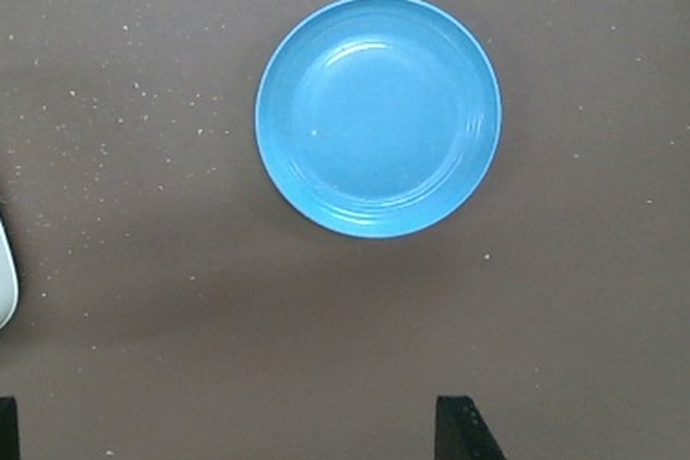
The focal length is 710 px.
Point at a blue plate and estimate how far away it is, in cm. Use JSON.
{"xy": [380, 90], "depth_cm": 58.4}
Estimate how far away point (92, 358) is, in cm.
62.3
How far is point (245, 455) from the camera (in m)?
0.637
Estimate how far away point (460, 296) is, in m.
0.616
